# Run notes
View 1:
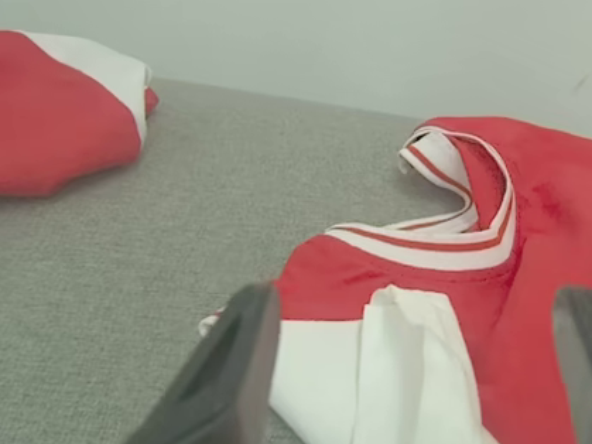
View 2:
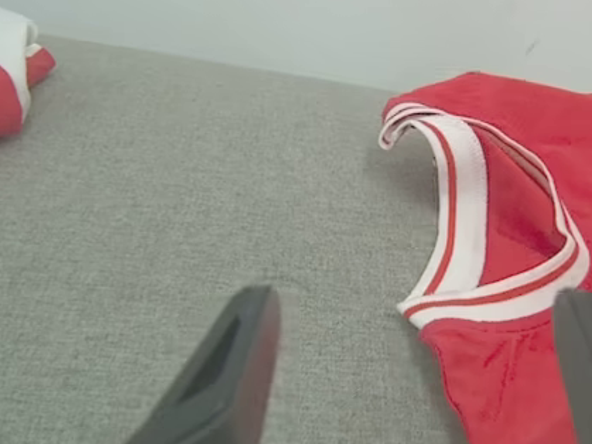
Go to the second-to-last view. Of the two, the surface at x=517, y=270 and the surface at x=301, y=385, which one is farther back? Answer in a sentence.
Out of the surface at x=517, y=270 and the surface at x=301, y=385, the one further from the camera is the surface at x=517, y=270.
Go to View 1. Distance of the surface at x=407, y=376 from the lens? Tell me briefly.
The surface at x=407, y=376 appears at a camera distance of 20.3cm.
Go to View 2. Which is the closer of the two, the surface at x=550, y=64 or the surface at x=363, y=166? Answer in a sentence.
The surface at x=550, y=64 and the surface at x=363, y=166 differ in depth, and the closer of them is the surface at x=363, y=166.
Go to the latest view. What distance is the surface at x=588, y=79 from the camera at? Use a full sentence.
The distance from the camera to the surface at x=588, y=79 comes out to 64.1cm.
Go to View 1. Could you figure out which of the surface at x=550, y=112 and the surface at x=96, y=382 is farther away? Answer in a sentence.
Out of the surface at x=550, y=112 and the surface at x=96, y=382, the one further from the camera is the surface at x=550, y=112.
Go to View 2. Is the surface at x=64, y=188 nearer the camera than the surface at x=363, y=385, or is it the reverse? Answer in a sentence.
Checking the surface at x=64, y=188 against the surface at x=363, y=385, the one with less depth is the surface at x=363, y=385.
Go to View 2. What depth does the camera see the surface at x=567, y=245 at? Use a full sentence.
The distance from the camera to the surface at x=567, y=245 comes out to 26.4cm.
